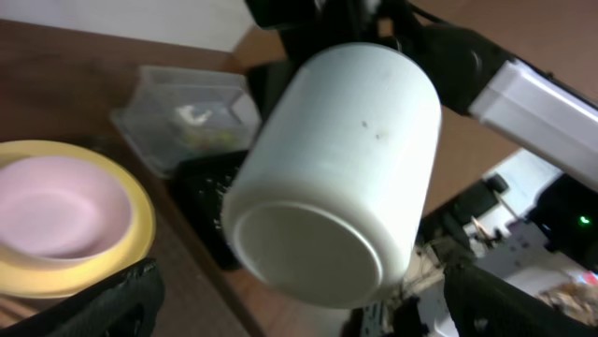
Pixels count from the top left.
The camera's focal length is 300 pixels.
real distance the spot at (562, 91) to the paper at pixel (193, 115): 53.0 centimeters
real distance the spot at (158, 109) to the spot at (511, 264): 51.8 centimeters
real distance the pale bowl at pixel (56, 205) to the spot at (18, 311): 11.3 centimeters
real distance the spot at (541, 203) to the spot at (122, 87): 64.7 centimeters
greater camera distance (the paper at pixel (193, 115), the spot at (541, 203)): the paper at pixel (193, 115)
